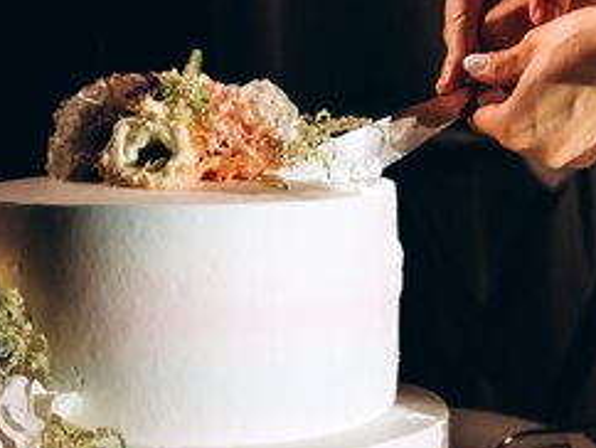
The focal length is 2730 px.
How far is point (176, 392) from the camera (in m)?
1.463
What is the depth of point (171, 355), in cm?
146.1
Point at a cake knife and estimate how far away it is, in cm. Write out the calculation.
Position in the image: (382, 141)
Endpoints: (286, 180), (474, 97)
Size in pixels = √((474 - 286)² + (180 - 97)²) = 206 px
True size ≈ 12.1 cm
Depth = focal length · true size / size in pixels = 2730 · 12.1 / 206 = 160.4 cm
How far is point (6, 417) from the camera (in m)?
1.415
